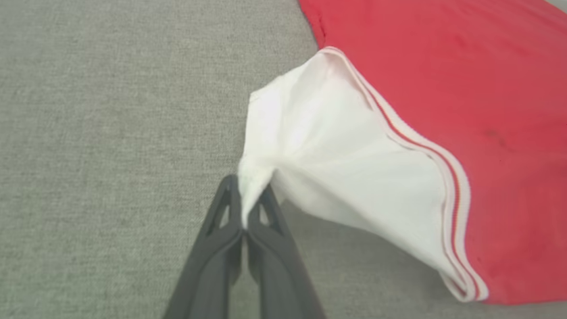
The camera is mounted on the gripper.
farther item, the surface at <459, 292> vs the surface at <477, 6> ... surface at <477, 6>
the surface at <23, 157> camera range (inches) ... 6.0
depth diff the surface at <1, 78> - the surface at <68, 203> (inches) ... 1.3
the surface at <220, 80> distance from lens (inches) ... 8.1
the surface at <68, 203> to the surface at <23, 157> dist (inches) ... 1.5
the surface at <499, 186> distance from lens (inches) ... 7.5
